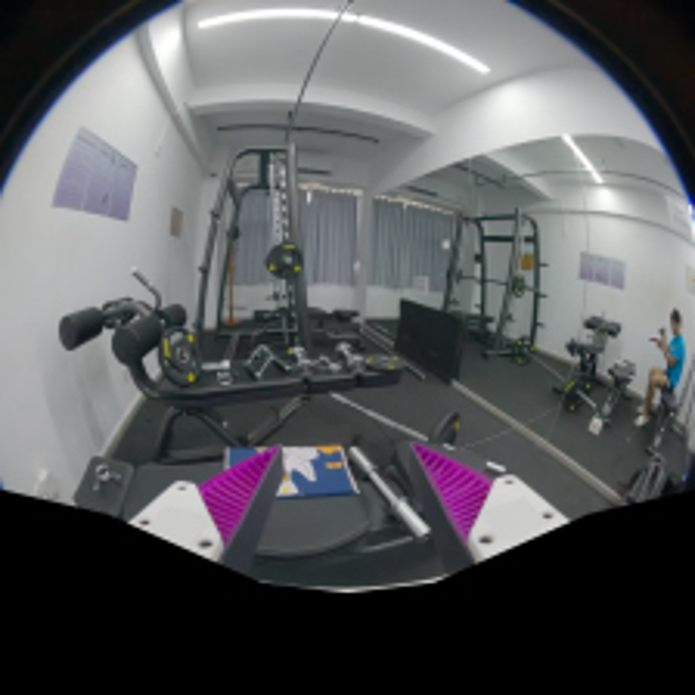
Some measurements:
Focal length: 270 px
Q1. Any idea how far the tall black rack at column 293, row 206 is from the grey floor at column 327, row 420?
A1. 1.86 m

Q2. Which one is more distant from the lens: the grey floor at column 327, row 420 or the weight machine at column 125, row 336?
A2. the grey floor

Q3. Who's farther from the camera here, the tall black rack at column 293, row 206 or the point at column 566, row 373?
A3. the point at column 566, row 373

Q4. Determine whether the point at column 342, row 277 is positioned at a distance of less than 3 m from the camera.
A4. no

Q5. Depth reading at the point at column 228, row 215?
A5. 3.83 m

